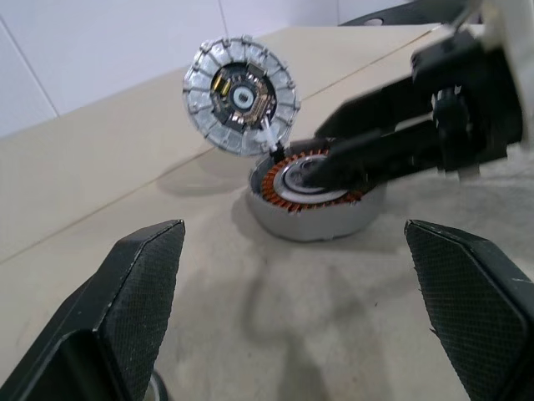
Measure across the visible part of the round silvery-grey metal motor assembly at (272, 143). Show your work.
Physical span ≈ 14.5 cm
Edge pixels: (198, 52), (346, 235)
Apparent span = √((346 - 198)² + (235 - 52)²) = 235 px
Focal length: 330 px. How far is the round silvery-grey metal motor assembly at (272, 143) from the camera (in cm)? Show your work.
Distance = focal length · physical span / apparent span = 330 · 14.5 / 235 = 20.4 cm
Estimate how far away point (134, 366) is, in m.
0.07
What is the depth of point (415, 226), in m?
0.10
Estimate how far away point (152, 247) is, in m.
0.08
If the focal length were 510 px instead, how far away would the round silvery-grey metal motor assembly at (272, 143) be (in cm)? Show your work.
Distance = focal length · physical span / apparent span = 510 · 14.5 / 235 = 31.5 cm
